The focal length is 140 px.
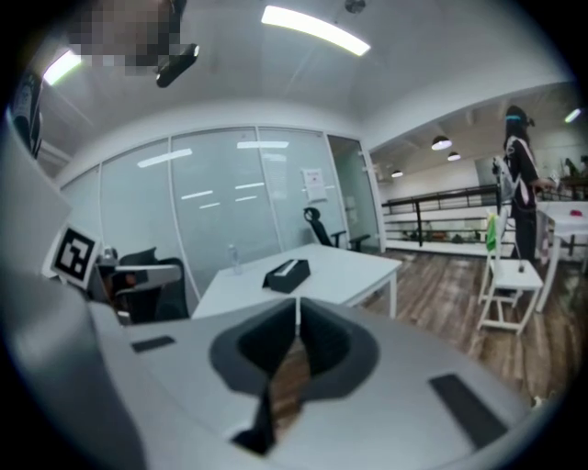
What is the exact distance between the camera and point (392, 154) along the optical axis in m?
3.148

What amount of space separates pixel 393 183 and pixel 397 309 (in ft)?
13.906

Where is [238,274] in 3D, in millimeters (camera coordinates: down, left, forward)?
(317, 449, 966)

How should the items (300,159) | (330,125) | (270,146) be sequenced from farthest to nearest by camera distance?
(330,125), (300,159), (270,146)

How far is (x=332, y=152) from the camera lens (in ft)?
7.009

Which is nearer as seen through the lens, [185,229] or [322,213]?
[185,229]

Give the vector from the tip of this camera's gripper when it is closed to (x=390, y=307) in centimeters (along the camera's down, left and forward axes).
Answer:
(36.7, -51.7, 52.4)

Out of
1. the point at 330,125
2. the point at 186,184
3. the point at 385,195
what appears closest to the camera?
the point at 186,184

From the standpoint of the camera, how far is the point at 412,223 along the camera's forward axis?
2383 millimetres

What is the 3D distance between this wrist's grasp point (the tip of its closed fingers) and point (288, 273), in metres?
0.516

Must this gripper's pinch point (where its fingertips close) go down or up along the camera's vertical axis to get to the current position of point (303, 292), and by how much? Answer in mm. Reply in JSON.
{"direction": "down", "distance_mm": 214}

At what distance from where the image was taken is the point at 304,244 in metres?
1.815

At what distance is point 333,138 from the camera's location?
208.6 cm

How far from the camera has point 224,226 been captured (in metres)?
1.427

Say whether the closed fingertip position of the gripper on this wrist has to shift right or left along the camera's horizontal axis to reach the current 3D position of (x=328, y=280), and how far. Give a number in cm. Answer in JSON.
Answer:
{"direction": "right", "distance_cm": 15.2}

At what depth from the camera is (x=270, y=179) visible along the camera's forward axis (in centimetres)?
163.5

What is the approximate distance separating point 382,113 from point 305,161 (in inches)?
71.05

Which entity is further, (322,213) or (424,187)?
(424,187)

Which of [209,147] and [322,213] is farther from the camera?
[322,213]

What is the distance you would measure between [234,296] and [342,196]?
1.976 metres

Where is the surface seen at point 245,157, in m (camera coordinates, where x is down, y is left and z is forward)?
(-0.908, 0.639, 1.509)

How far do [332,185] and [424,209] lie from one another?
1841 millimetres

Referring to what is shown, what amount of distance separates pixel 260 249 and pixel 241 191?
71.2cm

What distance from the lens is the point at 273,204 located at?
64.91 inches

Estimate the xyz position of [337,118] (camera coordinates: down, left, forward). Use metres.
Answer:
(-2.085, -0.725, 2.082)

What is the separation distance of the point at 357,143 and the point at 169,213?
3.248 metres

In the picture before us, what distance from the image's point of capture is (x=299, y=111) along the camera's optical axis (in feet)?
5.869
